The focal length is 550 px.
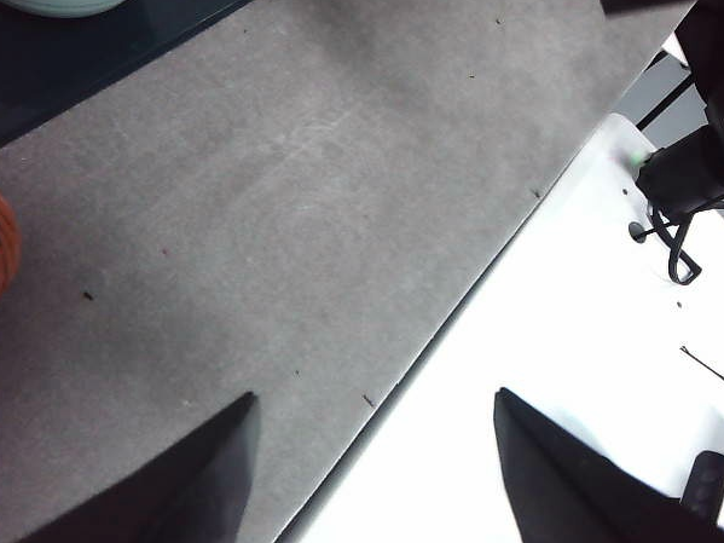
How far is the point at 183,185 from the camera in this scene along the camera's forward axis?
31.4 centimetres

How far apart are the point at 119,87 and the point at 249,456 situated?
273 millimetres

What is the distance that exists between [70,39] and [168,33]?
5.4cm

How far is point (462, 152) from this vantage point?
1.335ft

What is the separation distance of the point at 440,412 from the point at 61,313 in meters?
0.215

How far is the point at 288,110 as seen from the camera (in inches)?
14.06

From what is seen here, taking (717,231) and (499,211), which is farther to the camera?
(717,231)

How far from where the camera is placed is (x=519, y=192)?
416 millimetres

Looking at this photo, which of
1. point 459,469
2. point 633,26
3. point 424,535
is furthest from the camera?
point 633,26

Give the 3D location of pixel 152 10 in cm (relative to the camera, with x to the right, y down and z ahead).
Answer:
(-12.7, -15.9, 34.1)

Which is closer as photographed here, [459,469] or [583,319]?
[459,469]

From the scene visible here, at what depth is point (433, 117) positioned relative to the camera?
40.6 centimetres

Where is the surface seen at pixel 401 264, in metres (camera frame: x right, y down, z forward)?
(0.026, -0.005, 0.356)

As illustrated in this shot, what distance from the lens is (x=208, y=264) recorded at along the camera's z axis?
12.03 inches

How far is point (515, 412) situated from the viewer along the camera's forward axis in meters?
0.105

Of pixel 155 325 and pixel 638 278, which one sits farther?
pixel 638 278

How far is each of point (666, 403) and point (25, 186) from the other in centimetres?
44.5

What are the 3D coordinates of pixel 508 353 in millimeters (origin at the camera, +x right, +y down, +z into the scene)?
(99, 56, 370)

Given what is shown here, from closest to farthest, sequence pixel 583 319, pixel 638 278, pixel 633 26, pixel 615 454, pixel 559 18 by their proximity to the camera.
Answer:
1. pixel 615 454
2. pixel 583 319
3. pixel 638 278
4. pixel 559 18
5. pixel 633 26

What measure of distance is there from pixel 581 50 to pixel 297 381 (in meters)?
0.409

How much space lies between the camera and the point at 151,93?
32.4cm

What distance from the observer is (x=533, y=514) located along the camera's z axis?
0.096 m

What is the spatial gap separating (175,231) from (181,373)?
77 millimetres
